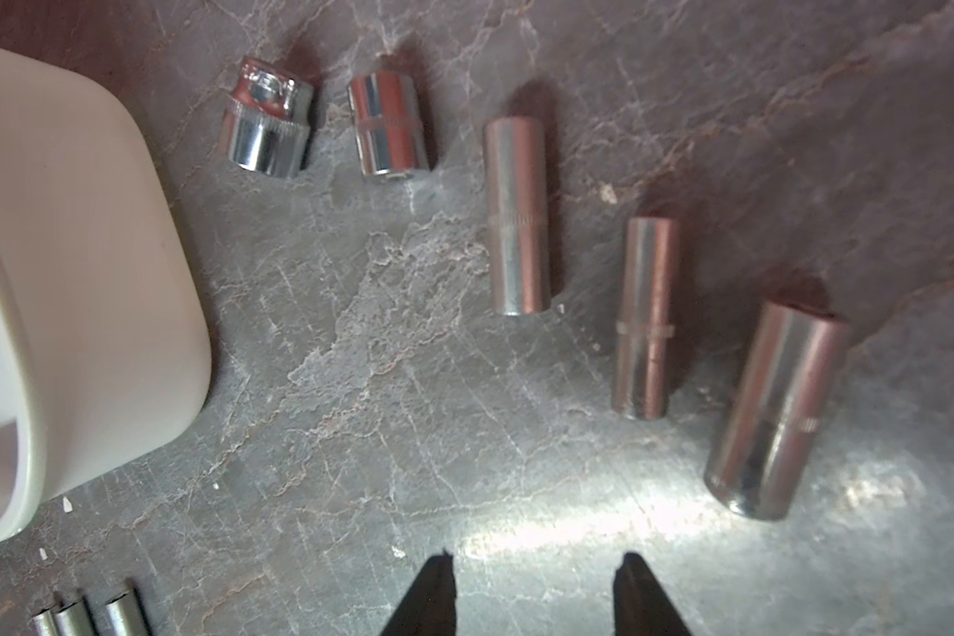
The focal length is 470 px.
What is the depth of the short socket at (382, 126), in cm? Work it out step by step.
Actual size ≈ 1.9 cm
Opposite edges: (355, 131), (421, 120)
Apparent size = √((421 − 355)² + (131 − 120)²) = 67 px
Distance from the camera = focal length × actual size ÷ apparent size = 470 × 1.9 ÷ 67 = 13.3 cm
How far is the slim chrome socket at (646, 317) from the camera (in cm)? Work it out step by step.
Actual size ≈ 4.7 cm
Opposite edges: (640, 419), (652, 217)
Apparent size = √((652 − 640)² + (419 − 217)²) = 202 px
Distance from the camera = focal length × actual size ÷ apparent size = 470 × 4.7 ÷ 202 = 10.9 cm
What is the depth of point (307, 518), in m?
0.190
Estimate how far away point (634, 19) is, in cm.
12.0
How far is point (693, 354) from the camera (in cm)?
12.7
